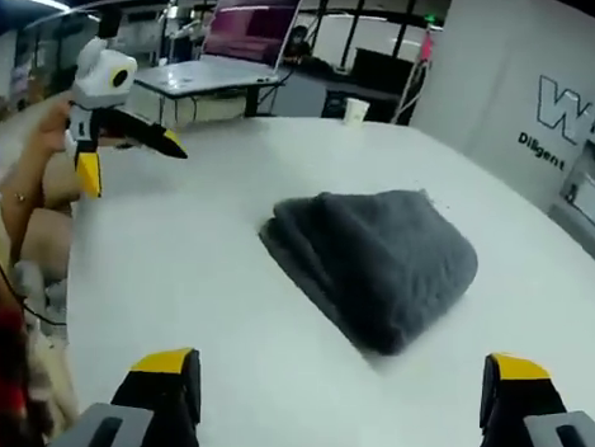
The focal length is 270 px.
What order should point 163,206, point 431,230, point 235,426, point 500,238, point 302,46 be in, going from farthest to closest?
point 302,46 → point 500,238 → point 163,206 → point 431,230 → point 235,426

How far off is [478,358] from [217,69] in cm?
72.8

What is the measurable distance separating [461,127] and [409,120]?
0.60 m

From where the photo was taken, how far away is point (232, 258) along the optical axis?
28.2 centimetres

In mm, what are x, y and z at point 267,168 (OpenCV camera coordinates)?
(-55, -97, 466)

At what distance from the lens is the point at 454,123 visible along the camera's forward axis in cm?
221.0

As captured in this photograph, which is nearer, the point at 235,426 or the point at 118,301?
the point at 235,426

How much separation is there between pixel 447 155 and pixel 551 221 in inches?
18.63

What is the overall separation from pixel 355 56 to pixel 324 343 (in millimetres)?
4271

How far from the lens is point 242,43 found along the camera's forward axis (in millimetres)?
551

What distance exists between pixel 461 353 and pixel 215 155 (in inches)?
19.25

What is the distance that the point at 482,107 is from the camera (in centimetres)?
194.7

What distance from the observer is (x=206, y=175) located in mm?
410

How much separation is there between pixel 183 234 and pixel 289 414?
0.22 m

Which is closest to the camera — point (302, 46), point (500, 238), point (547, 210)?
point (500, 238)

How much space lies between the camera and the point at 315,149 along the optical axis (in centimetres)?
58.4

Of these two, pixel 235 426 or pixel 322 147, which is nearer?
pixel 235 426

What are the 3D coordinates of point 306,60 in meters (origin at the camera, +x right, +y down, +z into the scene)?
(0.045, -1.805, 2.584)

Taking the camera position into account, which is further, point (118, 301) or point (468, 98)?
point (468, 98)

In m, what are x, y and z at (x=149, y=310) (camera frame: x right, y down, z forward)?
(-0.137, 0.076, 0.208)

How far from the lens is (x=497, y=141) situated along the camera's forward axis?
194.0cm

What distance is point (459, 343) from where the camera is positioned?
229 millimetres

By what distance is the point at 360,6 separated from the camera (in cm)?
336.5
